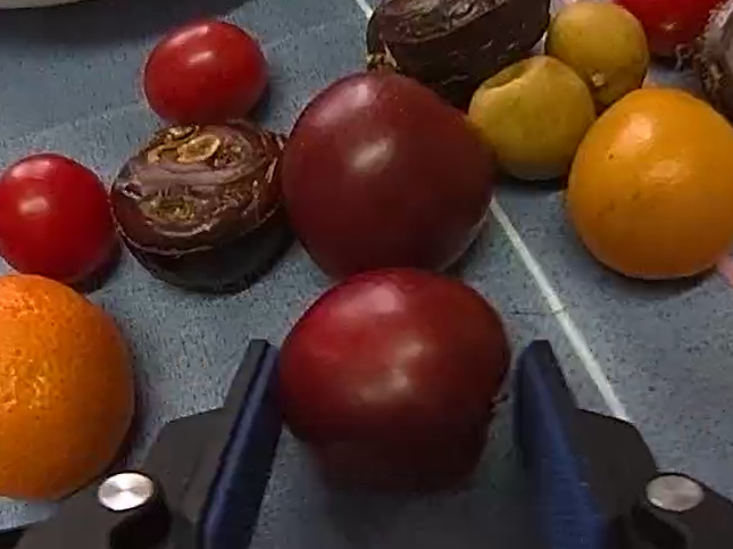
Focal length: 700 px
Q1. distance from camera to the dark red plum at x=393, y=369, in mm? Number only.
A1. 100

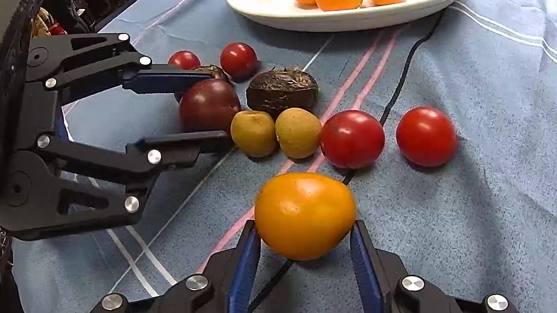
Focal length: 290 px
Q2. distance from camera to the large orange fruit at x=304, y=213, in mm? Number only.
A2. 101

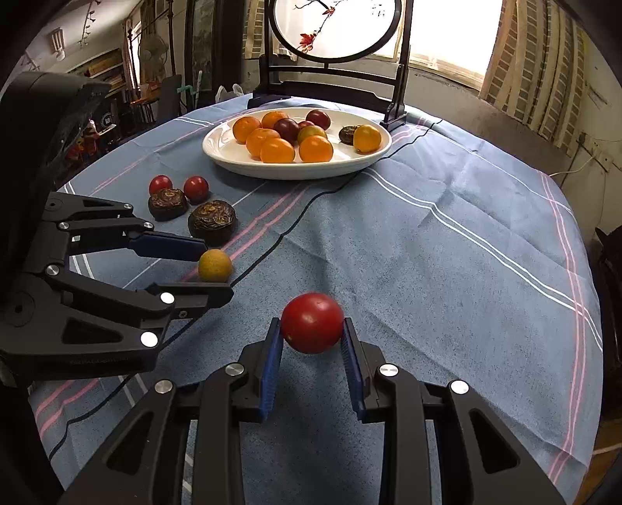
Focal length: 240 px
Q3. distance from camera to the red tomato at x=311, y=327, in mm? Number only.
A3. 106

